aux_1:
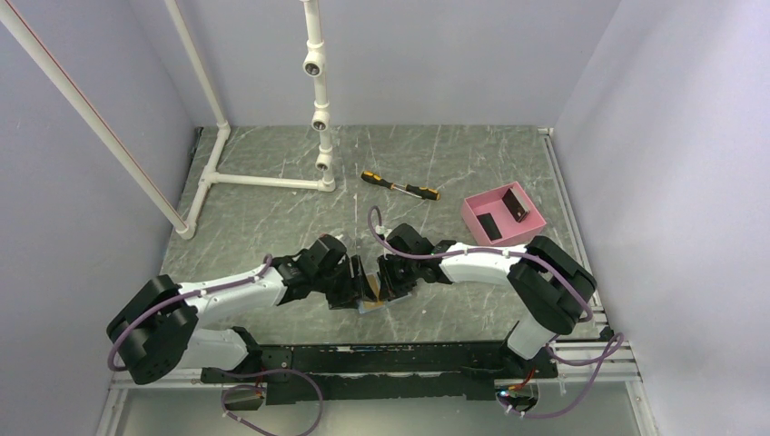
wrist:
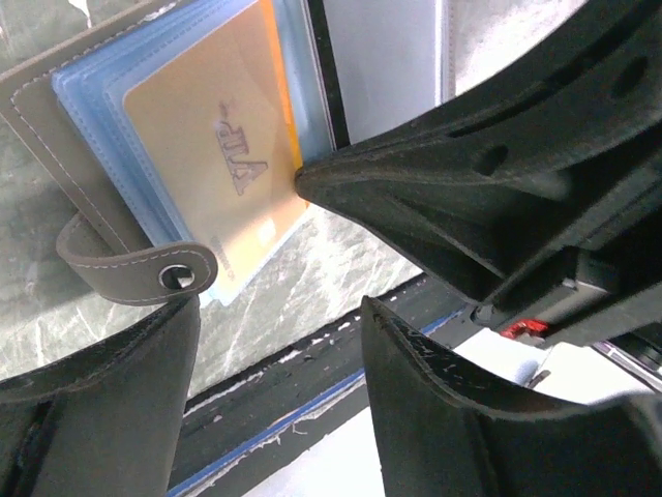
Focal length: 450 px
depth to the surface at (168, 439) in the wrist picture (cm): 10.9
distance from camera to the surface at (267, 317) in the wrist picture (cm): 21.7
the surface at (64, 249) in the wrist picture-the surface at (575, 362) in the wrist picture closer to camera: surface at (64, 249) in the wrist picture
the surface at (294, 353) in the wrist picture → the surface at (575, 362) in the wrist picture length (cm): 84.3
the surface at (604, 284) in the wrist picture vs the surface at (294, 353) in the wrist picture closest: surface at (604, 284) in the wrist picture
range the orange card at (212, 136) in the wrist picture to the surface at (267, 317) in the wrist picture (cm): 11.1
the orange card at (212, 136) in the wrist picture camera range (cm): 12.8
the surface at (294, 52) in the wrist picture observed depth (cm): 13.6
